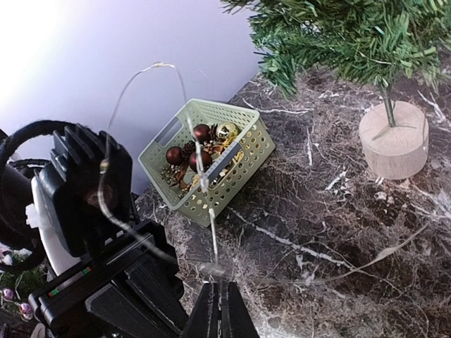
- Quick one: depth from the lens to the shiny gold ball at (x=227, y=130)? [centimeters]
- 49.1 cm.
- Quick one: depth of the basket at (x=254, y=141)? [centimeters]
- 39.2 cm.
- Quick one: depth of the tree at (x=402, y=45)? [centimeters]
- 8.8 cm.
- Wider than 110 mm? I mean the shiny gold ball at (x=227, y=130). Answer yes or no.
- No.
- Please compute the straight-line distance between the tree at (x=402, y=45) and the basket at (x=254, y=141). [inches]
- 12.1 in.
